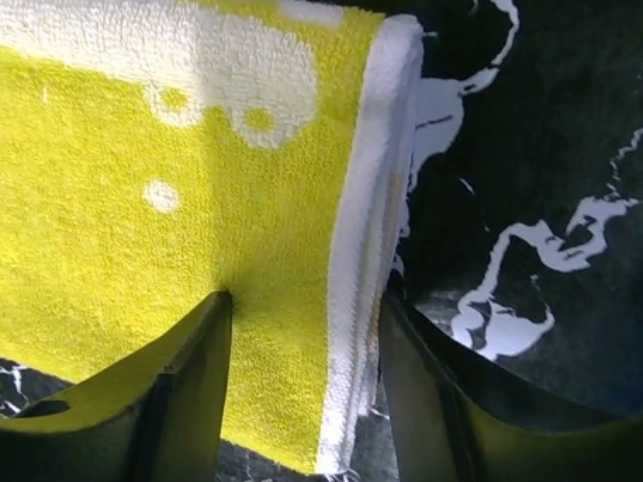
How far away does point (65, 24) sit from the point where this was shot (m)? -> 0.12
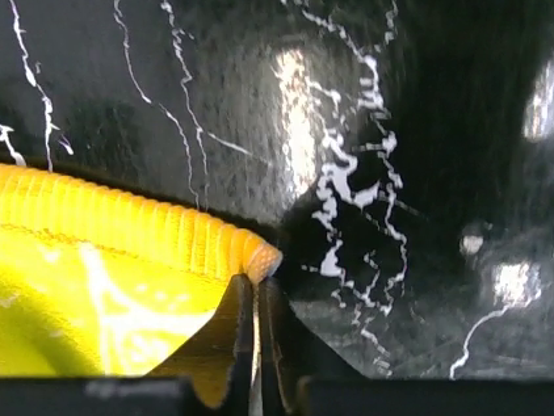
How far away does point (155, 110) sit from the point where this was shot (m)? -> 0.14
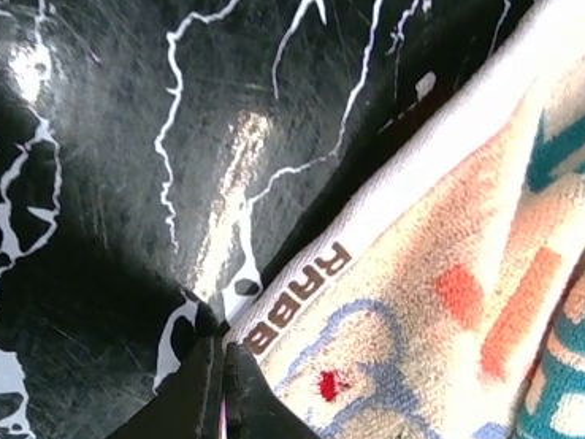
How far away does point (181, 281) sit from the point where this was shot (m)? -> 0.14
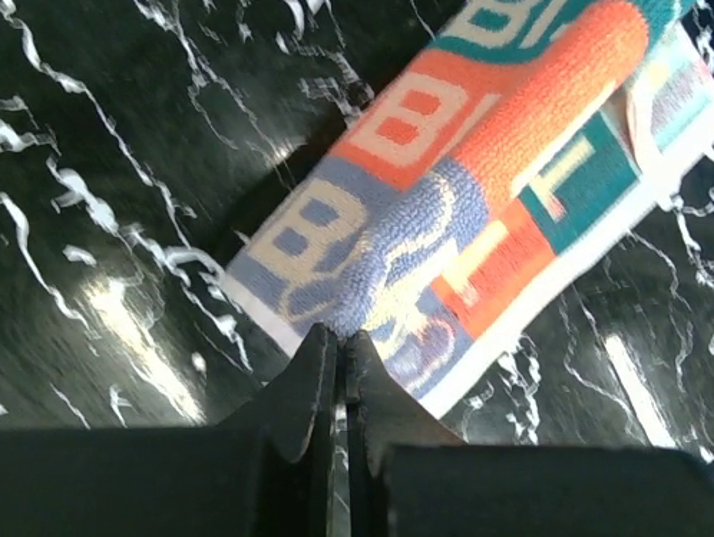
How far away does point (657, 437) sit from the point where this was shot (m)? -> 0.35
